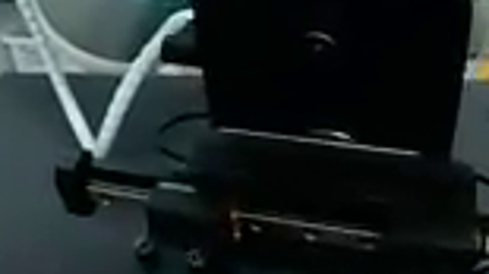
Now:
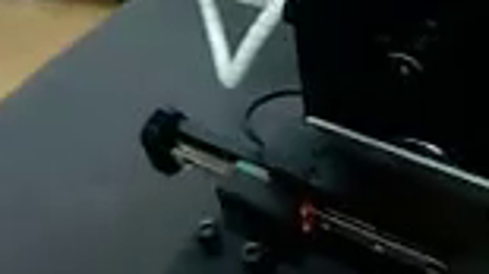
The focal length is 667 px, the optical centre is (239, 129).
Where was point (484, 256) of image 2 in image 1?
[415, 216]
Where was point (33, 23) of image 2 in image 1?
out of view
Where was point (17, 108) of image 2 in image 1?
out of view
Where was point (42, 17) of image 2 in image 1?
out of view
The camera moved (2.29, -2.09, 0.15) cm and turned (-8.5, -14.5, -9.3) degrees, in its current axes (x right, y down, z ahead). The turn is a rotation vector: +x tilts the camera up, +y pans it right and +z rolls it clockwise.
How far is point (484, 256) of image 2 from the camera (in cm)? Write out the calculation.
Match in image 1: (415, 216)
Lens distortion: too large to triangulate
Estimated depth ≈ 14.2 cm
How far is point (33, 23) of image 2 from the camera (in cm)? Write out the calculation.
Match in image 1: out of view, so can't triangulate
Estimated depth ≈ 220.9 cm
